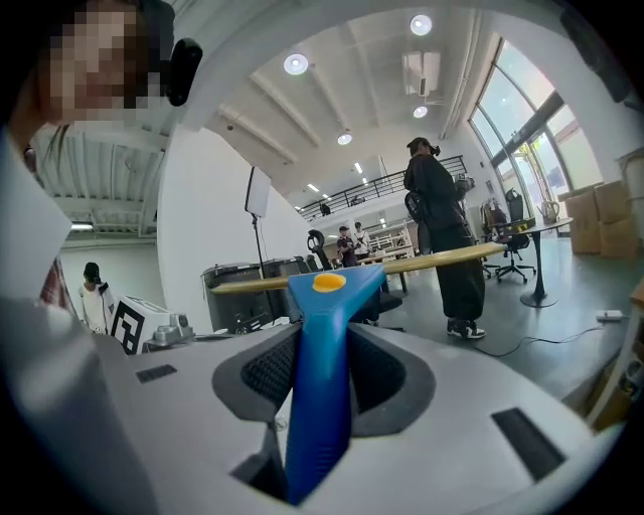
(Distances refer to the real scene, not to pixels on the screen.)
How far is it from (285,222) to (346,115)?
15.233 feet

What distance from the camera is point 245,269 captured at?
144.6 cm

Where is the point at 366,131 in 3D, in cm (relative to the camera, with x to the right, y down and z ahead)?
(168.8, -485.4, 493.0)

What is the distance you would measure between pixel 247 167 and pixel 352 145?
4.849 metres

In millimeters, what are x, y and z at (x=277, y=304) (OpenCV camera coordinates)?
(-628, 676, 1941)

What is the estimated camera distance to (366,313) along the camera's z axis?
1.108 metres

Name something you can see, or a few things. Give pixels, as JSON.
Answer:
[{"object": "handle", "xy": [319, 362]}]

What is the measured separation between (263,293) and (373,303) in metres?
1.180

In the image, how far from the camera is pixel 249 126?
394.7 cm

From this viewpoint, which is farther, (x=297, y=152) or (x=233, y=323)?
(x=297, y=152)

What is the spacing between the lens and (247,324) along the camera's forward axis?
1305 millimetres

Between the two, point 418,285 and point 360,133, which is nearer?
point 418,285

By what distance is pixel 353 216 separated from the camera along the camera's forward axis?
5.995m

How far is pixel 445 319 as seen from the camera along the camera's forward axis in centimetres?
130.9

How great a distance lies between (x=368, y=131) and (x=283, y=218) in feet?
16.661

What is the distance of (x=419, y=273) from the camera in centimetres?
359.0

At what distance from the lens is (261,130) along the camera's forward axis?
4.488 m

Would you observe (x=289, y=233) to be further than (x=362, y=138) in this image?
No
